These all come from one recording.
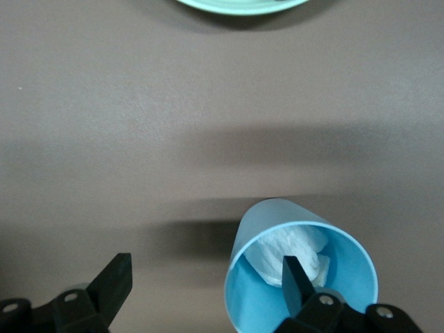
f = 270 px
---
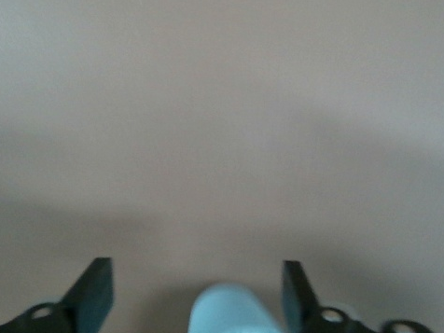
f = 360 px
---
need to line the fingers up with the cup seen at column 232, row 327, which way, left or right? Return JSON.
{"answer": "right"}
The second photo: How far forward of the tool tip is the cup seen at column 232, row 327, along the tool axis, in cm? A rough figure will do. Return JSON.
{"answer_cm": 5}
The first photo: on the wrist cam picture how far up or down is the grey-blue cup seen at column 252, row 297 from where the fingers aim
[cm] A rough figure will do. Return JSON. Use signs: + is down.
{"down_cm": 2}
